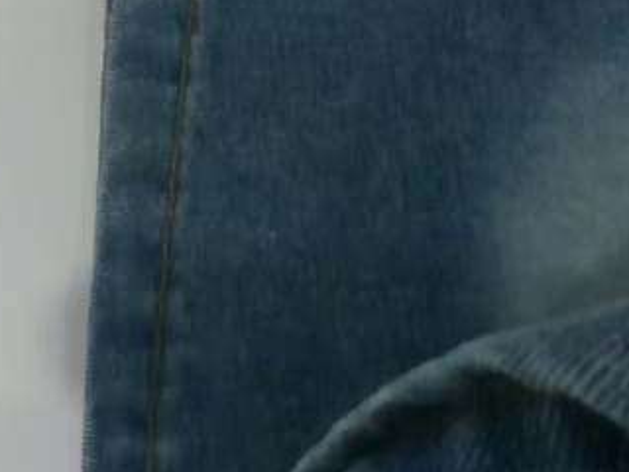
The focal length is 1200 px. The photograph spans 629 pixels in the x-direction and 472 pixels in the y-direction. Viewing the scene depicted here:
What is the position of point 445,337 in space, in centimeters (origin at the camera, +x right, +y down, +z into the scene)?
(2.6, 2.0, 23.9)

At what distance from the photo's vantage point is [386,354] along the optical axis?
23.9cm

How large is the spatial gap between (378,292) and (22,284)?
0.07 meters

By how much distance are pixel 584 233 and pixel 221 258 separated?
7.4 cm

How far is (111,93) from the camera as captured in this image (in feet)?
0.82

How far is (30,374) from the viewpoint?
0.806ft

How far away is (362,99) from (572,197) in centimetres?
4.8

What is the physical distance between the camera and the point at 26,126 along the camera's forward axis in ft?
0.83

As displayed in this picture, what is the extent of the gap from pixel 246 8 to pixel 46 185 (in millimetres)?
55

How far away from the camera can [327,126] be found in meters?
0.24

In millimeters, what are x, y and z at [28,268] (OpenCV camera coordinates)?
(-58, 7, 249)

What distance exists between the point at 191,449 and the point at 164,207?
0.160ft

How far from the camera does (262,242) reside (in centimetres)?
24.3

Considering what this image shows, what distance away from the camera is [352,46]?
0.25 metres

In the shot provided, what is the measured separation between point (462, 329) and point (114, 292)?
7.0cm

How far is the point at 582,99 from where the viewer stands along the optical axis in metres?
0.25

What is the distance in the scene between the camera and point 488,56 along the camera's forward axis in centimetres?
24.7

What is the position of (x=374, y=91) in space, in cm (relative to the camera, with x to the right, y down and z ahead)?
(1.2, -3.0, 24.6)
